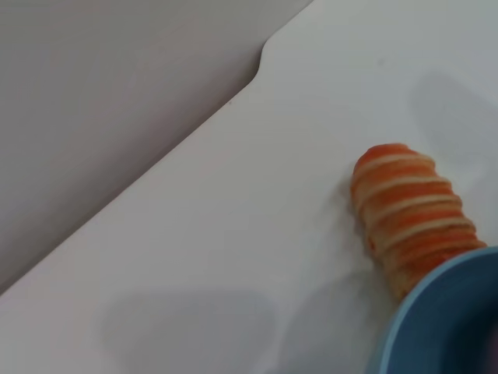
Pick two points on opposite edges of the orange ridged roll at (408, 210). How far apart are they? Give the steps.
Actual span ~ 6.2 cm
Edges: (367, 234), (451, 187)
Span in the image = sqrt((451 - 367)**2 + (234 - 187)**2) = 96 px
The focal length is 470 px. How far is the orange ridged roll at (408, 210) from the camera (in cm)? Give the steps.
Distance = focal length * actual span / span in the image = 470 * 6.2 / 96 = 30.4 cm
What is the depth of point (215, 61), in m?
0.40
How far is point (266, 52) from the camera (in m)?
0.44
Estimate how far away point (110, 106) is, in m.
0.34
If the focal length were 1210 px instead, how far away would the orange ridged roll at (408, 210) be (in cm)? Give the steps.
Distance = focal length * actual span / span in the image = 1210 * 6.2 / 96 = 78.1 cm
